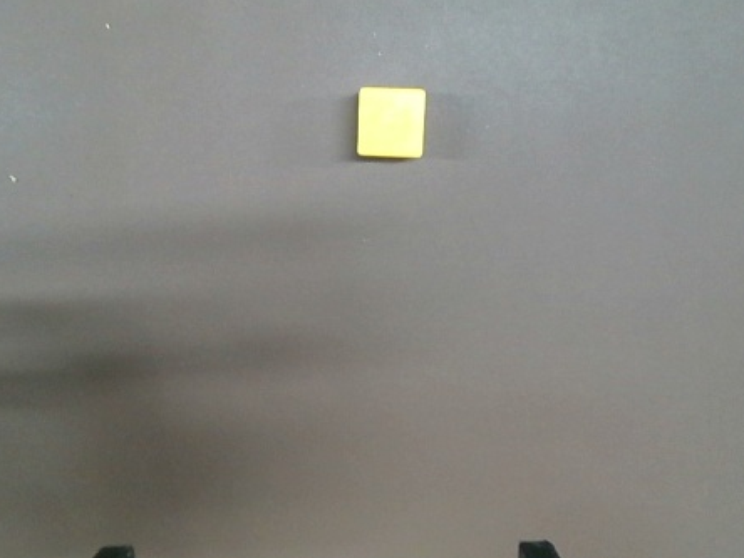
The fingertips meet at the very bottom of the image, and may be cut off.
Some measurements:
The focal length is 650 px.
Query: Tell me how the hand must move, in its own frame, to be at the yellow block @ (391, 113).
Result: Right 2.9 cm, up 17.3 cm and forward 33.8 cm.
